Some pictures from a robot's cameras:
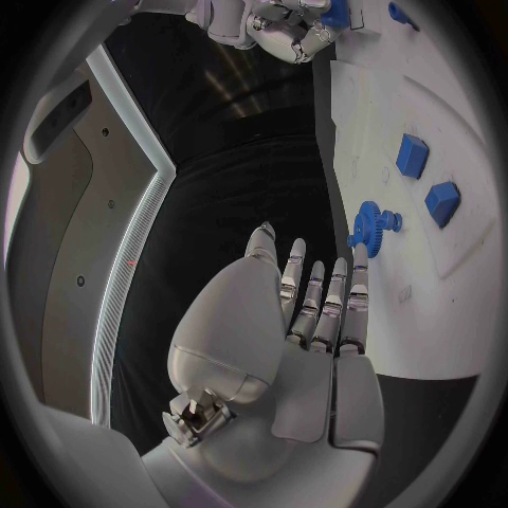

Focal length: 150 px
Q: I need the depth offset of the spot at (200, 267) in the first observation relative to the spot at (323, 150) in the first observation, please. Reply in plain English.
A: 39.8 cm farther.
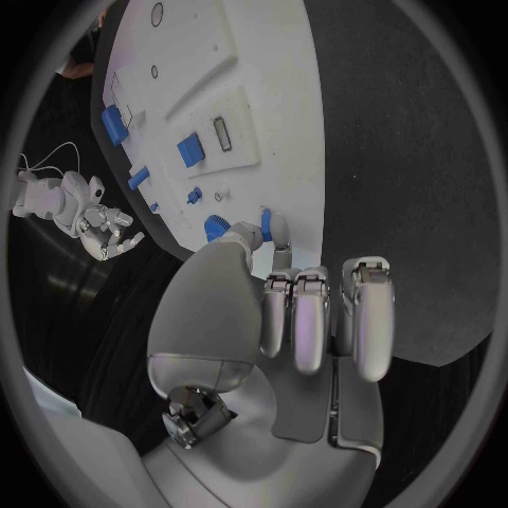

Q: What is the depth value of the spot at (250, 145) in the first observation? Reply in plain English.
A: Looks like 106.3 cm.
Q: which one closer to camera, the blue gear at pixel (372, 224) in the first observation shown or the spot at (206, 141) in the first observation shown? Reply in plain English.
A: The blue gear at pixel (372, 224) in the first observation shown, I think.
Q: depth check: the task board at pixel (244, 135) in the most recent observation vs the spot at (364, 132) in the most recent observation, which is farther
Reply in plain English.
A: That would be the task board at pixel (244, 135) in the most recent observation.
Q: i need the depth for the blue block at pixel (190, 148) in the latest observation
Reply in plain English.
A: Its depth is about 10.7 cm.
